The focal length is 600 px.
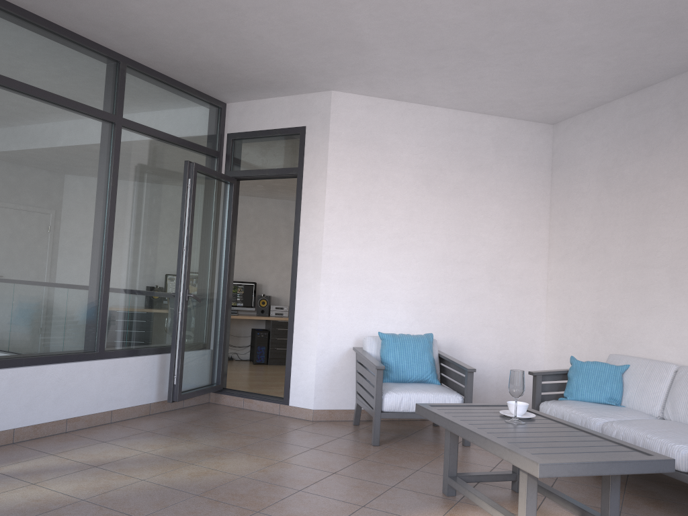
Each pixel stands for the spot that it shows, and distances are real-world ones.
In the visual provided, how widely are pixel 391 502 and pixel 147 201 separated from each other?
3.17m

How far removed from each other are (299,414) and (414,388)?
1.14m

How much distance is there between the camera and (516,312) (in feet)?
18.8

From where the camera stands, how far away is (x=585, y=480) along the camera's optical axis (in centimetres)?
386

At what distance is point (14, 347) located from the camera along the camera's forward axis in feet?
13.2

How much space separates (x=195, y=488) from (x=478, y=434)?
158 centimetres

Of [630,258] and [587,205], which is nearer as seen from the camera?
[630,258]

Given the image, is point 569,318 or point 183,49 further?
point 569,318

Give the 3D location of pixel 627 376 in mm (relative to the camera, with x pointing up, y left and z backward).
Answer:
(-880, -2101, -4421)

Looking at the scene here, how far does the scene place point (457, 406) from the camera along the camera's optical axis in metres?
3.68

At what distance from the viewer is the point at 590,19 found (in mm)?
3693

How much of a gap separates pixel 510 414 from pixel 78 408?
308cm

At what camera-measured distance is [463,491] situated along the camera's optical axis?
10.6 ft

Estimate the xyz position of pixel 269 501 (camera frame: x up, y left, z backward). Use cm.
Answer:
(-129, 39, -317)

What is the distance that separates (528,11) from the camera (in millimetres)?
3634

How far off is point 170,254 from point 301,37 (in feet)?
7.32

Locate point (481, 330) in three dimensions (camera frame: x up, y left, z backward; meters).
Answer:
(-0.69, -1.30, -5.62)

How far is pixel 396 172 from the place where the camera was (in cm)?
544

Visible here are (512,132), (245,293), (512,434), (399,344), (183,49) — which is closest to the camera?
(512,434)

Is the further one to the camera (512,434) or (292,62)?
(292,62)

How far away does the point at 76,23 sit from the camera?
417 cm

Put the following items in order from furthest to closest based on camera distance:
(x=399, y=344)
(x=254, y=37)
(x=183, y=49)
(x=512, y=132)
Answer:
(x=512, y=132)
(x=399, y=344)
(x=183, y=49)
(x=254, y=37)

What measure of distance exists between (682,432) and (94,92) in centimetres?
463
